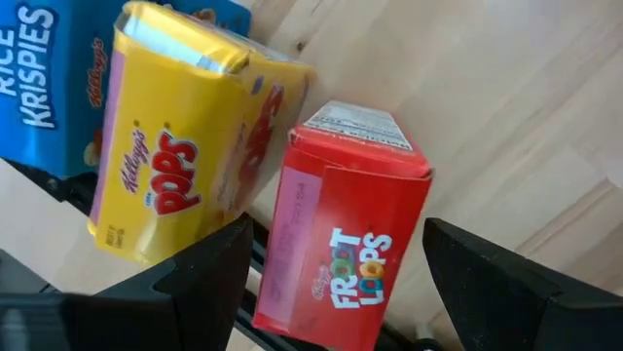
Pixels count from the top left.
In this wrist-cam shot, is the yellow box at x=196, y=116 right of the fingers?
No.
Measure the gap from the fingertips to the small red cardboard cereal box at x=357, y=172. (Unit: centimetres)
Looks like 3.2cm.
